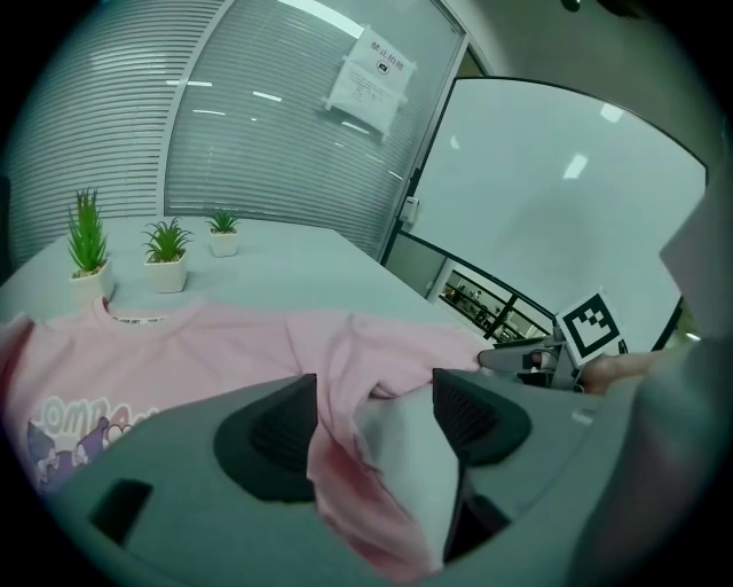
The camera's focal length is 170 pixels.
- Given pixel <302, 398> and pixel <384, 151>, return the one farther from the camera.
- Pixel <384, 151>.
- Is the separation between pixel <430, 192> and the camera under 130 centimetres? Answer yes or no.
- Yes.
- Distance of pixel <402, 138> from the lens? A rough figure will do. Say it as you would aloud.
- Seventy-two centimetres.
